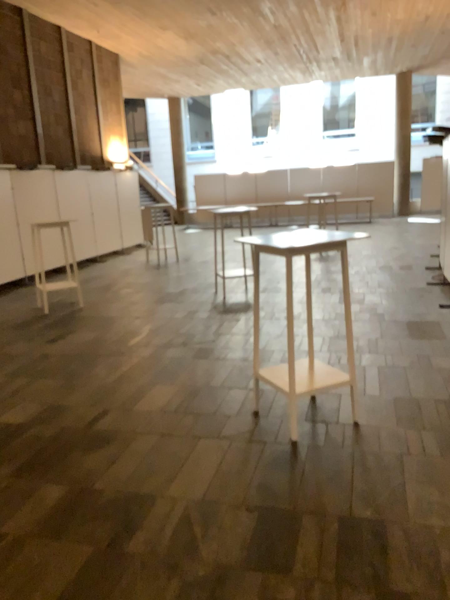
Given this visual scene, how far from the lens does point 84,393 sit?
3922 mm

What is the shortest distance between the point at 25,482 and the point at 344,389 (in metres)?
1.94

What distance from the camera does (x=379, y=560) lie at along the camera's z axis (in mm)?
2031

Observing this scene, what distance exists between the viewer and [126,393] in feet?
12.7

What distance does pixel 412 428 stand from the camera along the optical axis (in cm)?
311

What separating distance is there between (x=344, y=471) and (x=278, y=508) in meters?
0.49

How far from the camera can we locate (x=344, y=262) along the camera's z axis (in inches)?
118

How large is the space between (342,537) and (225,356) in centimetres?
237

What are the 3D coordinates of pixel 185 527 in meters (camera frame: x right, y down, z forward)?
(-0.18, 1.06, 2.30)

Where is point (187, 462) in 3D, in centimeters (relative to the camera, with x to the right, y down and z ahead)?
(-20, 94, 284)

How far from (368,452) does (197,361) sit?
73.6 inches

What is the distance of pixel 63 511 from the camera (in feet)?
8.14

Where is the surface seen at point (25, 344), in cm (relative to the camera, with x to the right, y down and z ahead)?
(-192, 49, 489)

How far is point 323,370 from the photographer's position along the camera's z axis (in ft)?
11.3

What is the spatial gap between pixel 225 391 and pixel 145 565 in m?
1.78

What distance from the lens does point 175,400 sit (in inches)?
144

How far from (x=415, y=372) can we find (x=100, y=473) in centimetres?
256

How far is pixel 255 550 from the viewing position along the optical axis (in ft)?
6.88
